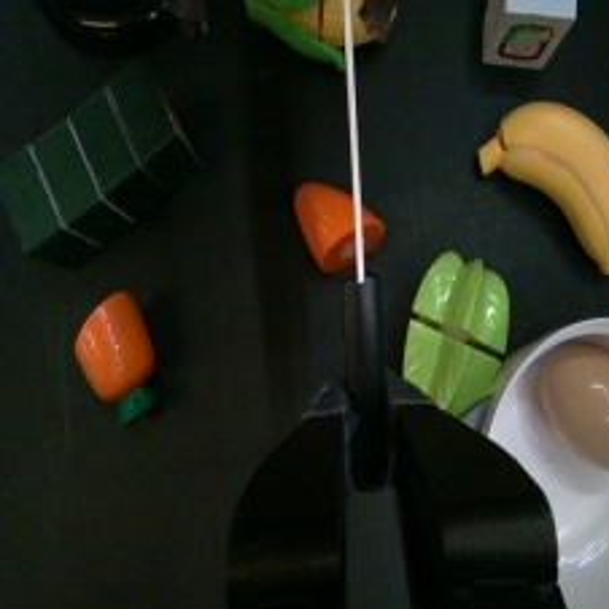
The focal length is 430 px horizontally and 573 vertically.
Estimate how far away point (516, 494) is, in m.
0.08
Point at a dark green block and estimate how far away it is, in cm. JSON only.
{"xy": [160, 141], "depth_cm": 20.6}
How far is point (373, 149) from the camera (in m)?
0.24
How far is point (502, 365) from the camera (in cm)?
22.0
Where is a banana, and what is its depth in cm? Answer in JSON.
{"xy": [556, 149], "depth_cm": 21.7}
